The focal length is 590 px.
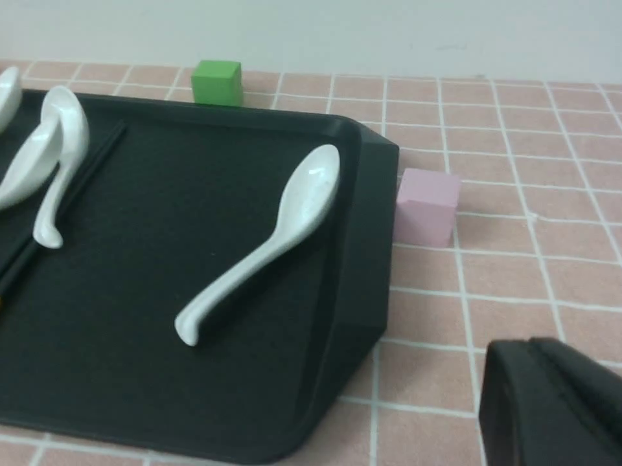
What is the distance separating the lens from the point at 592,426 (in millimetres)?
86

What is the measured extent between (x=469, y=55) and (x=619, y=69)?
0.13 meters

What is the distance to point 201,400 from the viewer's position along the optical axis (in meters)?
0.27

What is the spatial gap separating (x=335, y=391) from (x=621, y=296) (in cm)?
18.4

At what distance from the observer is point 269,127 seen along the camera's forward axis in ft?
1.53

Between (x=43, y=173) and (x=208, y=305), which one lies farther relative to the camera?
(x=43, y=173)

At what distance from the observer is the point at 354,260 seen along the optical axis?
0.30m

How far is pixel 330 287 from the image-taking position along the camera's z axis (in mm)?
306

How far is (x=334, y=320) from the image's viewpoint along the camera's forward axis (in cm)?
27.2

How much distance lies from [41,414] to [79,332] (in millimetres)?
49

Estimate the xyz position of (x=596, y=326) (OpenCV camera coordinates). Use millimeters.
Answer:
(150, 49, 315)

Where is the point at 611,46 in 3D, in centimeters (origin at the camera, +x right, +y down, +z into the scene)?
(26.1, -16.3, 52.6)

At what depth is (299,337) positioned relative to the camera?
0.988 feet

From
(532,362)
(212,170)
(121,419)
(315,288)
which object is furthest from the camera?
(212,170)

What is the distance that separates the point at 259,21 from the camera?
0.54 meters

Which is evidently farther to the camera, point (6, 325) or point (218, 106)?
point (218, 106)

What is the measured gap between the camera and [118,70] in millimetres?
565

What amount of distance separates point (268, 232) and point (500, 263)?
0.462 feet

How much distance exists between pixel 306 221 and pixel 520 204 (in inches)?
5.94

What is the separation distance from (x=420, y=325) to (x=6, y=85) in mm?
368

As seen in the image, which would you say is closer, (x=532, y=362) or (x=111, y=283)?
(x=532, y=362)

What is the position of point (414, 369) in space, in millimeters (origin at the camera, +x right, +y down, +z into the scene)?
(51, 67, 290)

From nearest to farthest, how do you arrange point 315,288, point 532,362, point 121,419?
point 532,362
point 121,419
point 315,288
